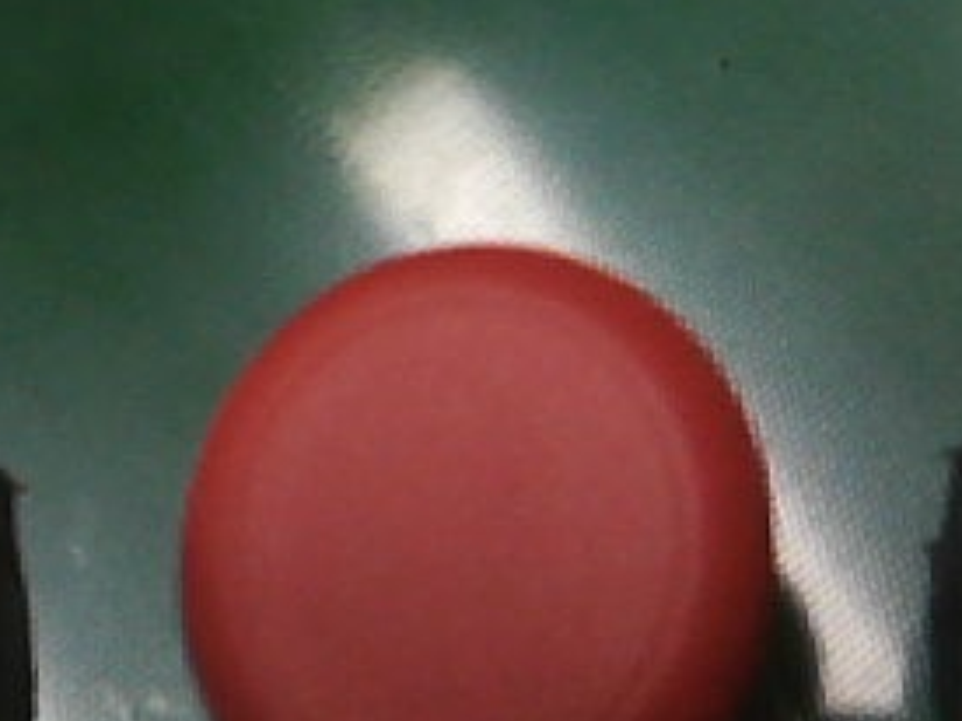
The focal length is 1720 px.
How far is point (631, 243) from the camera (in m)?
0.187
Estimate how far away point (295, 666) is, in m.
0.115
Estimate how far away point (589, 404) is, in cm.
11.8
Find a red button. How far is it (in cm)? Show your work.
Pixel: (481, 554)
Edge pixels: (183, 565), (771, 565)
Size in pixels = 771 − 183 = 588 px
Physical size ≈ 4.1 cm
Distance from the camera = focal length × physical size / size in pixels = 1720 × 4.1 / 588 = 12.0 cm
